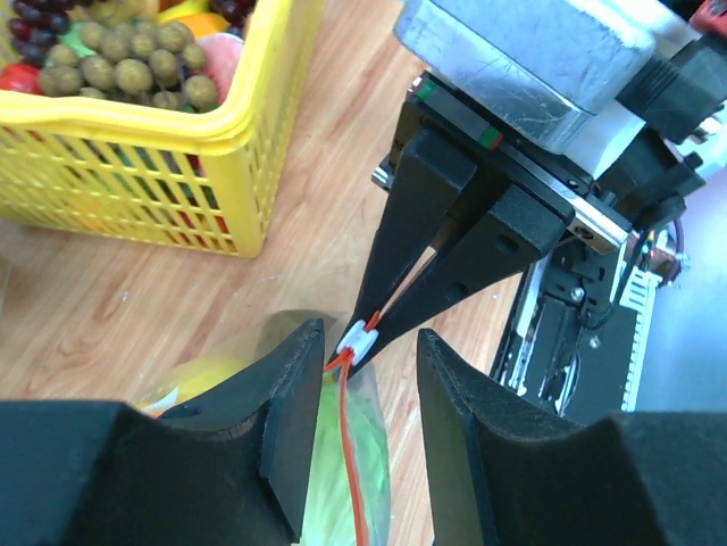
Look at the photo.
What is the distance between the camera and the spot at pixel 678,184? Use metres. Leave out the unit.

0.356

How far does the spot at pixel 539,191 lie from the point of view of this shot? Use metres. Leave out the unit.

0.129

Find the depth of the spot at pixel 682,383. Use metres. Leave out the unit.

0.438

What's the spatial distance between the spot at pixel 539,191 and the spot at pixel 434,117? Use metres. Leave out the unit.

0.037

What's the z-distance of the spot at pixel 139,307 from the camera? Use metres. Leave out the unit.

0.424

